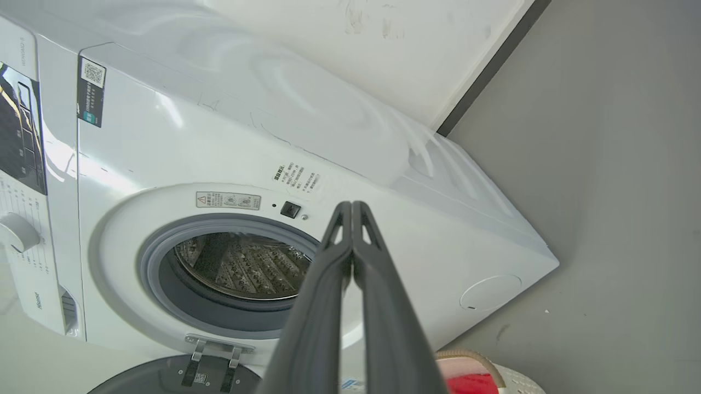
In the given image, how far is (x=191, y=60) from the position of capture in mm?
332

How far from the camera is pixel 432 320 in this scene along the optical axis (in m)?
0.531

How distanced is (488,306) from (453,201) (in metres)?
0.250

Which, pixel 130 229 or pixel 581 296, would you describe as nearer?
pixel 130 229

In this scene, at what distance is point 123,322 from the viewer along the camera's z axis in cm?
47.8

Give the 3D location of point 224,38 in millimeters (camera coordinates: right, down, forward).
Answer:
(-221, -277, 474)

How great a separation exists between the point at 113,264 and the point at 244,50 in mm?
415

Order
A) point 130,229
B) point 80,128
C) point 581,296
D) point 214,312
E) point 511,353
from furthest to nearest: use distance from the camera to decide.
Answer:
point 214,312
point 511,353
point 581,296
point 130,229
point 80,128

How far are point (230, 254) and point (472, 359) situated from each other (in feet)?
2.064

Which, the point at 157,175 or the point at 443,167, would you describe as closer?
the point at 157,175

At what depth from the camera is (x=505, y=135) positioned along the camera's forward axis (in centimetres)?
72.1

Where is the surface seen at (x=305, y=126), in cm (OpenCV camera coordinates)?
(-5.6, -8.8, 35.3)

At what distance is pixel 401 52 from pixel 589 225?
64.6 centimetres

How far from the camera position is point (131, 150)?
0.287 metres

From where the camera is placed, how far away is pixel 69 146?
0.282m

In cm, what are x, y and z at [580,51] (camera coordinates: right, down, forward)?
(53.2, -32.9, 60.1)

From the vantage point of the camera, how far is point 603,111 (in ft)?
1.673

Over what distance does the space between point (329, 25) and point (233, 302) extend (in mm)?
765

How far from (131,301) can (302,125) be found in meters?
0.453

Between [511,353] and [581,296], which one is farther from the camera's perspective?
[511,353]

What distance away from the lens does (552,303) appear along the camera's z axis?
469 millimetres

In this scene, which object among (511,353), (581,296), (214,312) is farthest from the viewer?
(214,312)

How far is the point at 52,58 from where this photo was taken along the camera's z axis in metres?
0.234
